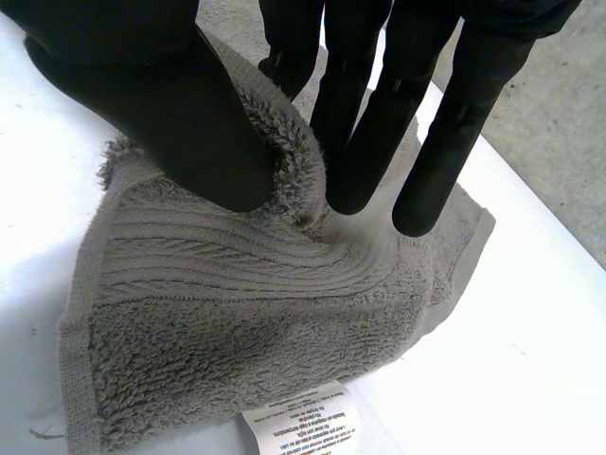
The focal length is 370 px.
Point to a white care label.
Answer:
(303, 421)

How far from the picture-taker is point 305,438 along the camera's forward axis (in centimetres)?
15.2

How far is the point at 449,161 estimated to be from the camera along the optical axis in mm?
121

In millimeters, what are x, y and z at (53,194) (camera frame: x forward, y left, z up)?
(154, 102, 12)

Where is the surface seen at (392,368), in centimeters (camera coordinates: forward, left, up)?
(20.2, -5.0, -7.8)

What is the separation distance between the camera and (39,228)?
143 mm

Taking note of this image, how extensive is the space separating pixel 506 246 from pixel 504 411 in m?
0.197

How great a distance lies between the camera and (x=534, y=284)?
366 mm

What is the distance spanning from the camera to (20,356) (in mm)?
120

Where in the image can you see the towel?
[238,323]

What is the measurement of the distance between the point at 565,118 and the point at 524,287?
1.089 ft

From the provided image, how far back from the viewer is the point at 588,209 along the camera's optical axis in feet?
1.803

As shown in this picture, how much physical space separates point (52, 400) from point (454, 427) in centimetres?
19.2

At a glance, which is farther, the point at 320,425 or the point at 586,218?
the point at 586,218

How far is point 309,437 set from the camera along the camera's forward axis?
0.153 m

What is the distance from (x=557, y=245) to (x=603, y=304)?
8.6 cm

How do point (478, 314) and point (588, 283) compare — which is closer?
point (478, 314)

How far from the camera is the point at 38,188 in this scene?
0.152m

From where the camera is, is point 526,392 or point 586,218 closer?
point 526,392
